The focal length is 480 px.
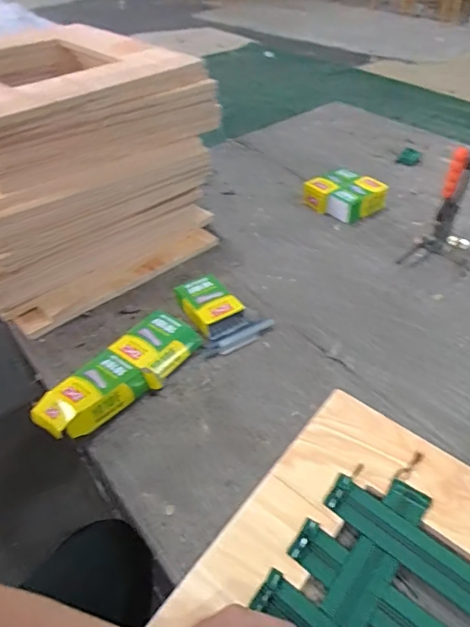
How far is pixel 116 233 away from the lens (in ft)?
2.748

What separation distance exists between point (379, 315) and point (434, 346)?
0.321ft

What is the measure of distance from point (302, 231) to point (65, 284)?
1.600 ft

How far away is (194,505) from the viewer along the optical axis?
59.9cm

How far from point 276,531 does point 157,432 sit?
207mm

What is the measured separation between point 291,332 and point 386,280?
21.8cm

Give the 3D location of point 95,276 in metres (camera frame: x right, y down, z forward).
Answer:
(-0.250, -0.068, 0.862)

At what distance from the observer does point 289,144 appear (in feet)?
4.466

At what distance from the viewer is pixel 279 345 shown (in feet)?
2.563

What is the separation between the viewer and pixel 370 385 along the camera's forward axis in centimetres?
71.8

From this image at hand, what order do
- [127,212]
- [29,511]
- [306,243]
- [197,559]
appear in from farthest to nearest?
1. [29,511]
2. [306,243]
3. [127,212]
4. [197,559]

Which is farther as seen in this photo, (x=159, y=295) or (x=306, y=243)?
(x=306, y=243)

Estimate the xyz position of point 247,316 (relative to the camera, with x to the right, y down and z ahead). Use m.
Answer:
(0.021, 0.003, 0.808)

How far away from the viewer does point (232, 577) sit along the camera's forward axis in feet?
1.738

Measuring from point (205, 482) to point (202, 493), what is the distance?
0.57 inches

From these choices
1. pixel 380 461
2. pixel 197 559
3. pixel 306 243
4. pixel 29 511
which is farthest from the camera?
pixel 29 511

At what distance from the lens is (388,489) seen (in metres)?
0.591

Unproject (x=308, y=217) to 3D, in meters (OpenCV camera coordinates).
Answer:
(0.161, -0.213, 1.054)

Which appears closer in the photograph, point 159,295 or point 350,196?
point 159,295

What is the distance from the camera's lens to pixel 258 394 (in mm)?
712

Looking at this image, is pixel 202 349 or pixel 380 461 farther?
pixel 202 349

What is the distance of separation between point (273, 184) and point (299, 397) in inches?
25.67

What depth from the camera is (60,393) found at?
680mm
